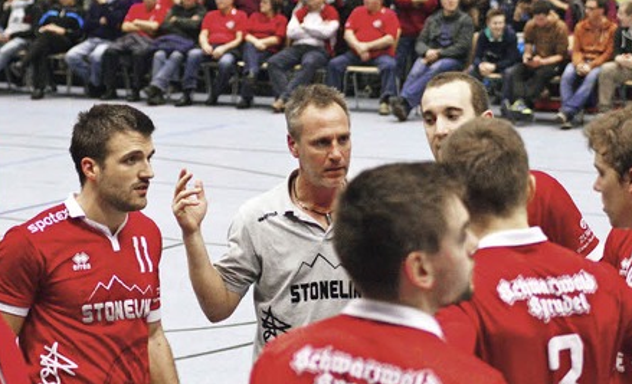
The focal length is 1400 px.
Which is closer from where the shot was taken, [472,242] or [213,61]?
[472,242]

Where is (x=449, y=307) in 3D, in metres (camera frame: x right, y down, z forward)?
(0.33, 0.28, 3.41)

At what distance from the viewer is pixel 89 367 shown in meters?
4.72

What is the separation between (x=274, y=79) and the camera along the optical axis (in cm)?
1953

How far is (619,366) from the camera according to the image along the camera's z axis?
13.5 feet

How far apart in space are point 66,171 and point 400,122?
538 cm

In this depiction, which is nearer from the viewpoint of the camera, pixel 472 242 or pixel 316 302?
pixel 472 242

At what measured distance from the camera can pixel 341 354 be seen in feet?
9.47

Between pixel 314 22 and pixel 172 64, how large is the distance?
2.32 metres

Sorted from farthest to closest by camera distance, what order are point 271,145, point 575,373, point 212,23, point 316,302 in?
point 212,23, point 271,145, point 316,302, point 575,373

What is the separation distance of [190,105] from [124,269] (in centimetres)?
1576

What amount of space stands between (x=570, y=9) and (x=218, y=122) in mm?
4911

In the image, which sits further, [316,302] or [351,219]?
[316,302]

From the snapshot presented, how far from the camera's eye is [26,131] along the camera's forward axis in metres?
17.7

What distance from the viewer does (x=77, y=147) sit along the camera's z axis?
4973 millimetres

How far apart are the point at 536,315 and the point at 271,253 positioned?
1.45 m

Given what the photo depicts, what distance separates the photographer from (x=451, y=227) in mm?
2922

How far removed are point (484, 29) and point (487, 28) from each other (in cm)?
36

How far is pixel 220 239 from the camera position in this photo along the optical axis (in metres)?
11.3

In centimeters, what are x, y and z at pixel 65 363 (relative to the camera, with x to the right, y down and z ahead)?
(-85, 58, 471)

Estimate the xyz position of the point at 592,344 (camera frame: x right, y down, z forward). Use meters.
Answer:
(0.69, 0.38, 3.53)

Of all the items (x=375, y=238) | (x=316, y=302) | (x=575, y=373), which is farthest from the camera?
(x=316, y=302)

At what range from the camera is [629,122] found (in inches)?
161
